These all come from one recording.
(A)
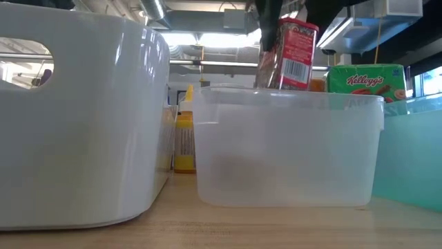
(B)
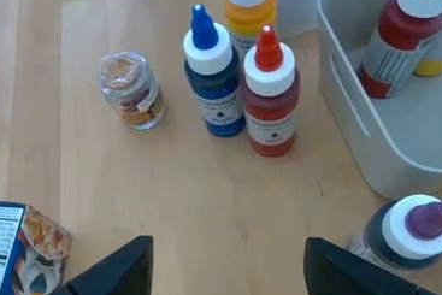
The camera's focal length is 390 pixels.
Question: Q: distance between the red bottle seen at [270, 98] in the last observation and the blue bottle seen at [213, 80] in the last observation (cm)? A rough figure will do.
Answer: Around 4 cm

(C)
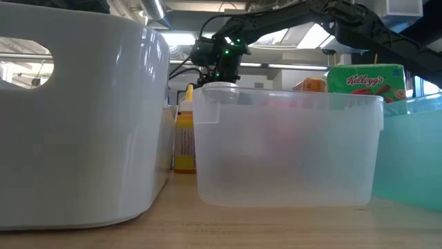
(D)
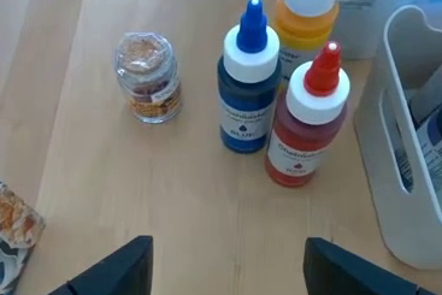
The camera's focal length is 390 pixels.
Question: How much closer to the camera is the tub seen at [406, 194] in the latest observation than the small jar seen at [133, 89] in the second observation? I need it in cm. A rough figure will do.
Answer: 8 cm

